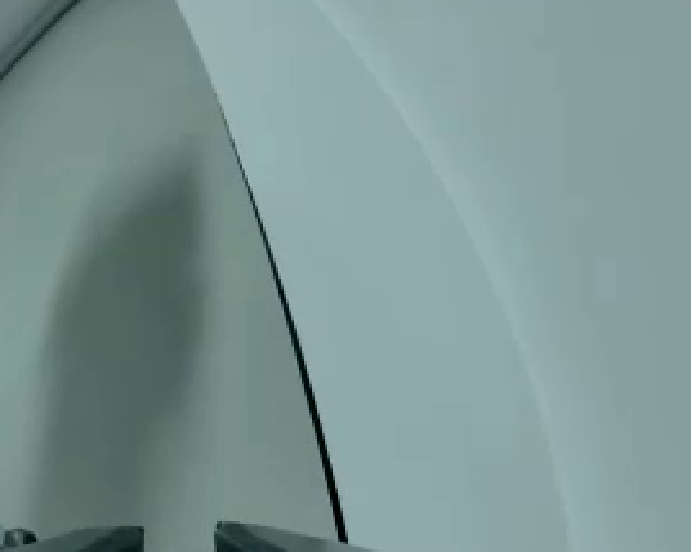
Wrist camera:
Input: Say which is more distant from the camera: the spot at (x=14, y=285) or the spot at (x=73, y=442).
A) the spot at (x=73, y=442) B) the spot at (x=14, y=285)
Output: B)
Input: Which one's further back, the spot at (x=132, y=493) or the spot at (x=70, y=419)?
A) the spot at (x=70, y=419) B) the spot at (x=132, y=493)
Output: A)
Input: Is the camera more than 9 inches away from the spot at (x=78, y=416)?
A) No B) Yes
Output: B)
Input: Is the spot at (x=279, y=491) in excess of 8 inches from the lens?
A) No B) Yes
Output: B)
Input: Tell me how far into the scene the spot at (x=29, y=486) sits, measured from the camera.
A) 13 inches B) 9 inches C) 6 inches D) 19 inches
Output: A)
